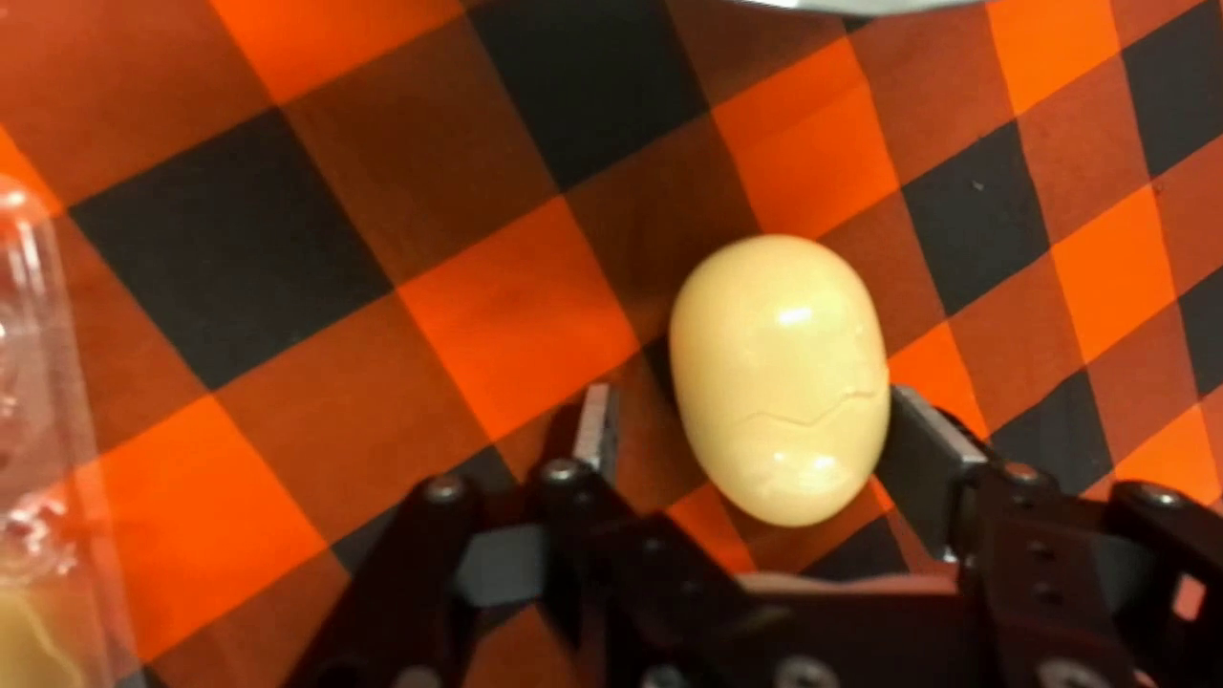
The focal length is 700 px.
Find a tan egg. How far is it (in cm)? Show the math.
Location: (779, 356)
Edges: (753, 238), (810, 523)
Size in the image = sqrt((810 - 753)^2 + (523 - 238)^2) = 291 px
Physical size ≈ 5.8 cm
Distance = focal length * physical size / size in the image = 700 * 5.8 / 291 = 14.0 cm
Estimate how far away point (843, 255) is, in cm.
17.9
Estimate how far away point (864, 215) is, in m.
0.18
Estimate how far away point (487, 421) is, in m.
0.16
